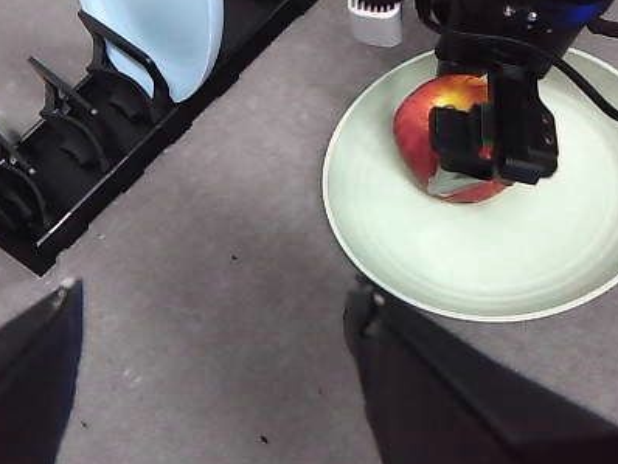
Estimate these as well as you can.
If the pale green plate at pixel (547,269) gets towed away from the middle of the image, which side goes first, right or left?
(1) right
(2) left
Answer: 1
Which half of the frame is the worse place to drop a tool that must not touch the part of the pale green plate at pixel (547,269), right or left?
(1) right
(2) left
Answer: 1
